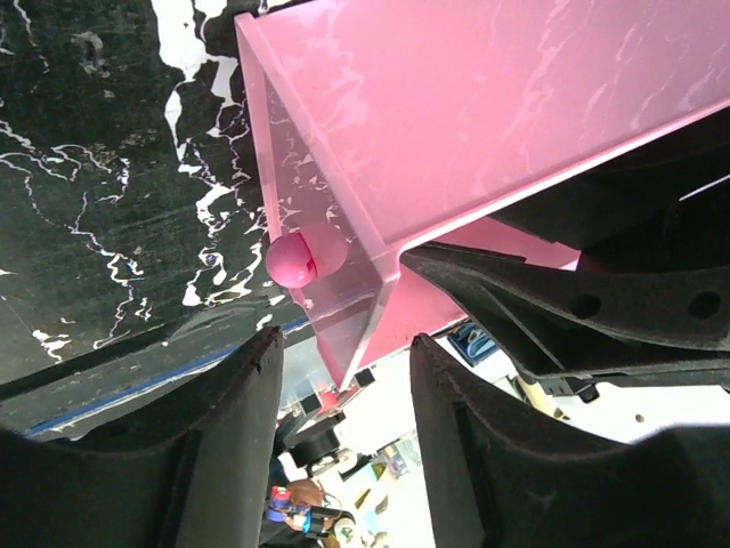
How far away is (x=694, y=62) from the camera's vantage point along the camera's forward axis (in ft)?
0.428

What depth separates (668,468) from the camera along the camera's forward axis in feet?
0.107

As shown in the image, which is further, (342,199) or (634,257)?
(634,257)

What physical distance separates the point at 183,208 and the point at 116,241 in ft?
0.086

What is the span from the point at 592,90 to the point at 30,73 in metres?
0.131

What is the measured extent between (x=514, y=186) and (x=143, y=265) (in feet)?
0.499

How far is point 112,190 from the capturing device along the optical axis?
14.9cm

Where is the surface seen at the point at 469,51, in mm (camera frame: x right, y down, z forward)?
(26, -55, 123)

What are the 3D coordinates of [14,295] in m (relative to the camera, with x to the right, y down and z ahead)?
(-0.125, 0.007, 0.171)

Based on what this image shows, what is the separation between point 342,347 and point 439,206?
0.078 m

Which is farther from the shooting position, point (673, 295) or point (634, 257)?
point (634, 257)

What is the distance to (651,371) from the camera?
0.156m

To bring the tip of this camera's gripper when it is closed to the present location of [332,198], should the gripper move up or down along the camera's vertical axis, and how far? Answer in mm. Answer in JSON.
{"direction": "up", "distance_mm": 35}

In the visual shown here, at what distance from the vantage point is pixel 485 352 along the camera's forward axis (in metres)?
0.876

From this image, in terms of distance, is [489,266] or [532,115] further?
[489,266]

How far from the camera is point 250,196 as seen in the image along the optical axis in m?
0.194

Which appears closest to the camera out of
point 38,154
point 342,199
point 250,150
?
point 342,199

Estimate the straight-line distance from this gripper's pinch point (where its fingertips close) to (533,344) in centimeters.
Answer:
9.0

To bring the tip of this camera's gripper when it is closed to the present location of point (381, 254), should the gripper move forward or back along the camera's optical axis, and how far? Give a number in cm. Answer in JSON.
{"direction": "back", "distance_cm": 5.1}

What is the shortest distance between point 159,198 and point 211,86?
4.9 cm

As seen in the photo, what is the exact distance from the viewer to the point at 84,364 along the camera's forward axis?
265 mm

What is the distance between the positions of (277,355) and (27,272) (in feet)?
0.327

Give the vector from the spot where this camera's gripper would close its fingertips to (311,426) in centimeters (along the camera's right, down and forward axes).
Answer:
(-10.8, 30.8, 90.5)

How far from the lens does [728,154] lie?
0.145 metres

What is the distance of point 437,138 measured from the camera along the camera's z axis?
0.112m

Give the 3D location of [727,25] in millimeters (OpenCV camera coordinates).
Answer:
(100, -68, 138)

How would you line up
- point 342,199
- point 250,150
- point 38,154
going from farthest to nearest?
point 250,150
point 38,154
point 342,199
